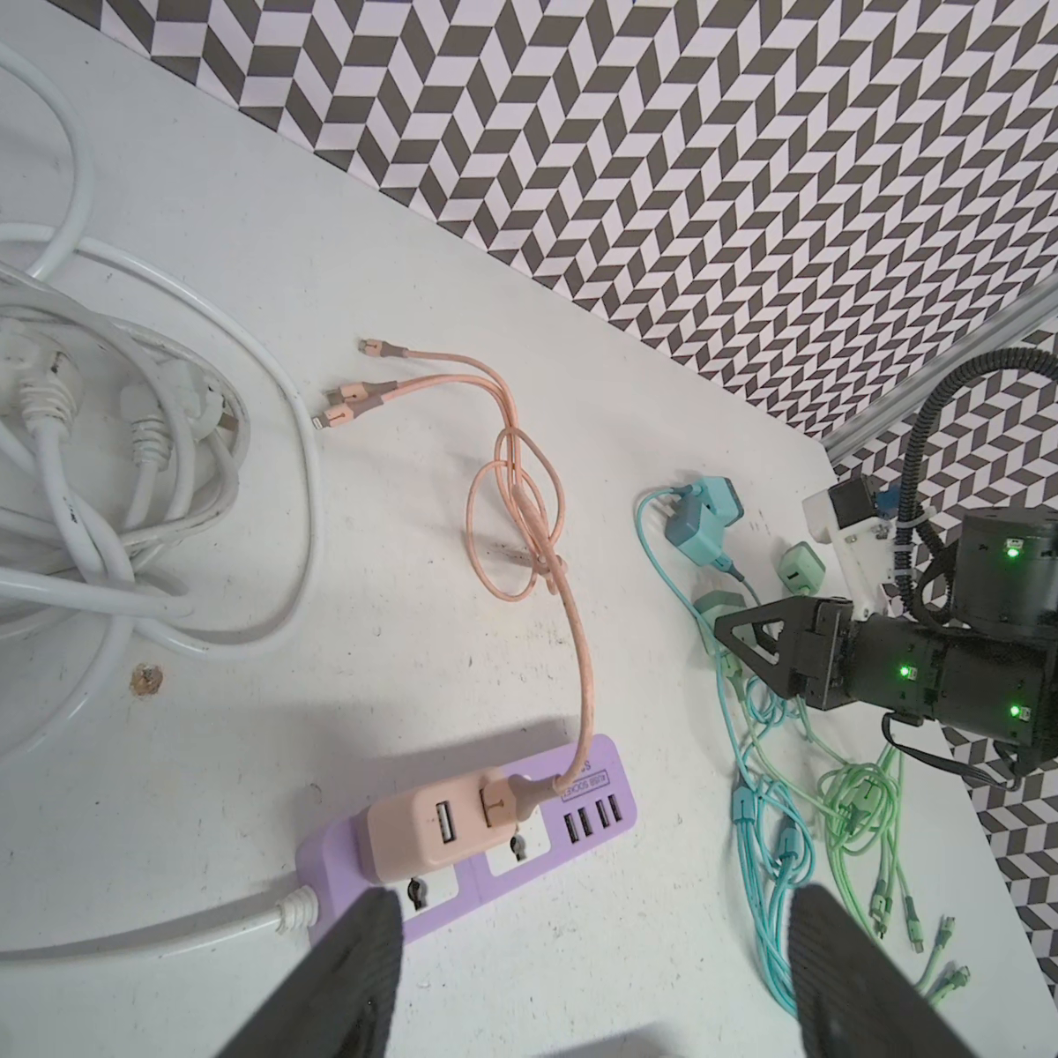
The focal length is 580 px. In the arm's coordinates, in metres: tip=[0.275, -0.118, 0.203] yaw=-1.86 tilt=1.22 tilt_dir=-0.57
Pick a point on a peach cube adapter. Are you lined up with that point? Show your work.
Peach cube adapter: at (422, 821)
Spot straight below the gripper: (262, 1011)
Gap right in the picture ≈ 0.018 m
Gap up in the picture ≈ 0.045 m
Picture right, in the arm's axes = (cos(yaw), sin(yaw)) = (cos(-1.86), sin(-1.86)) = (-0.285, -0.958)
Picture up, in the arm's axes = (-sin(yaw), cos(yaw)) = (0.958, -0.285)
Move = gap right × picture right + gap up × picture up = 0.018 × (-0.285, -0.958) + 0.045 × (0.958, -0.285) = (0.038, -0.030) m
Target = tip + move = (0.275, -0.118) + (0.038, -0.030) = (0.313, -0.148) m
Length of the move = √(0.038² + (-0.030)²) = 0.048 m
Lined up (within 0.02 m)? 0.048 ≥ 0.02, so no
